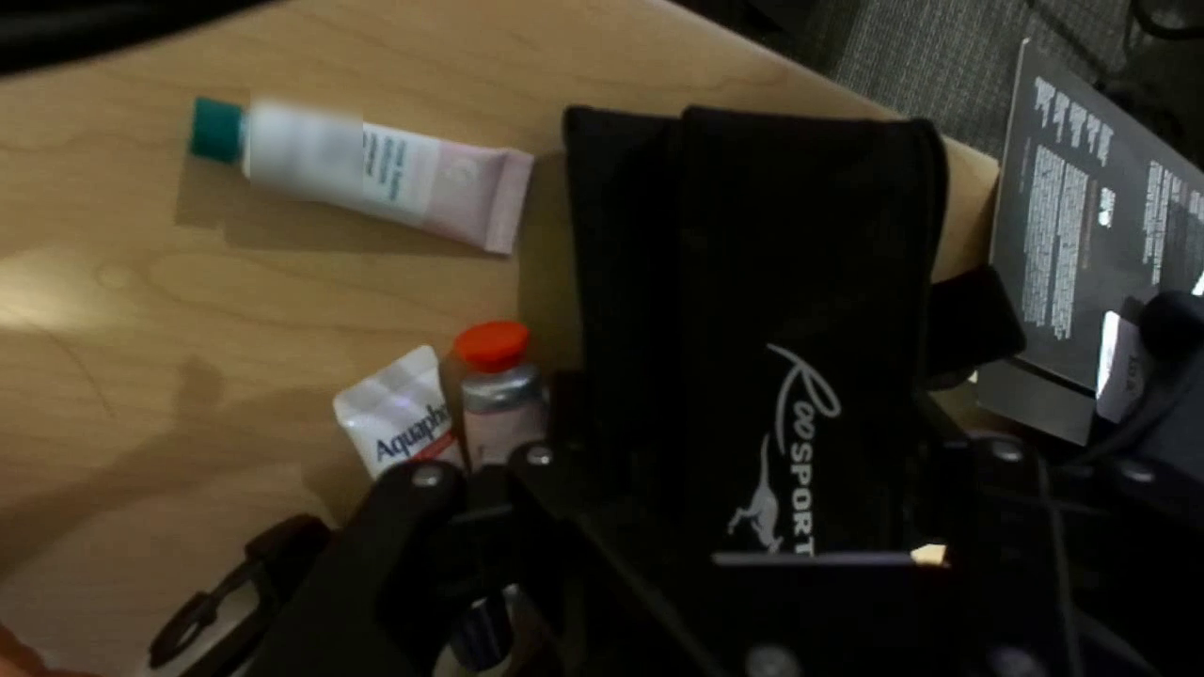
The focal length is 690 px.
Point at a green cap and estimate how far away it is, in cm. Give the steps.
Position in the image: (216, 131)
Edges: (213, 159), (221, 102)
Size in the image = sqrt((221 - 213)**2 + (159 - 102)**2) = 58 px
True size ~ 1.1 cm
Depth = focal length * true size / size in the image = 690 * 1.1 / 58 = 13.1 cm
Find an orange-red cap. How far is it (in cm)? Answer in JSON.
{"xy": [492, 344], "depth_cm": 16.2}
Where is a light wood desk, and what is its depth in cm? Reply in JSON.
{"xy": [114, 319], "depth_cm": 14.2}
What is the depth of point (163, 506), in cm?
15.4
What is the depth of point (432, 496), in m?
0.107
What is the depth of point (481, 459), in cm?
16.6
